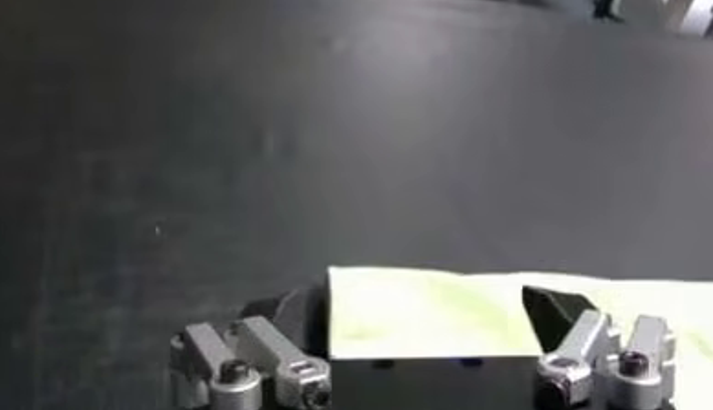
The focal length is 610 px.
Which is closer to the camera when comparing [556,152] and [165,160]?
[165,160]

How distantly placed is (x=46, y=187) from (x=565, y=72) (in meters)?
0.39

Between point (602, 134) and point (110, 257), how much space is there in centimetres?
33.2

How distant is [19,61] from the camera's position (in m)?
0.37

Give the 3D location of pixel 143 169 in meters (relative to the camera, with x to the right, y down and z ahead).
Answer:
(-0.111, -0.019, 0.321)

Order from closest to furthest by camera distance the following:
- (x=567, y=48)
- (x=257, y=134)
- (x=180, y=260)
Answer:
1. (x=180, y=260)
2. (x=257, y=134)
3. (x=567, y=48)

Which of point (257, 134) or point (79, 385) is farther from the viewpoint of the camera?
point (257, 134)

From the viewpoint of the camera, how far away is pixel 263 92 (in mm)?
392

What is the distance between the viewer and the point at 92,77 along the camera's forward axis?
1.224ft

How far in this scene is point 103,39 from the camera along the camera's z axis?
40.7 cm

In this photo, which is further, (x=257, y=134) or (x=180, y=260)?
(x=257, y=134)

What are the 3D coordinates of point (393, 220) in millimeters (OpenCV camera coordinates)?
(20, 8, 324)

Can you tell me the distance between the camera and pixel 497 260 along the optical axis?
314 millimetres

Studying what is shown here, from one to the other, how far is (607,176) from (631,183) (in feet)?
0.05

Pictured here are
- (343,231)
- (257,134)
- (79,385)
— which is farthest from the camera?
(257,134)

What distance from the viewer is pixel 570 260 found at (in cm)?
32.3

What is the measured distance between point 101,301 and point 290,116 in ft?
0.55

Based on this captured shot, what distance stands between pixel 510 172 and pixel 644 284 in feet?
0.34

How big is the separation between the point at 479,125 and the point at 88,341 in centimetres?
27.2

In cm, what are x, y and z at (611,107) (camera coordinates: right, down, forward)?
(20.1, -7.7, 45.8)

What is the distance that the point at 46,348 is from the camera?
0.24 metres

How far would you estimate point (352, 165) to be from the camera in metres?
0.35

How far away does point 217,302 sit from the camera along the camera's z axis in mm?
266
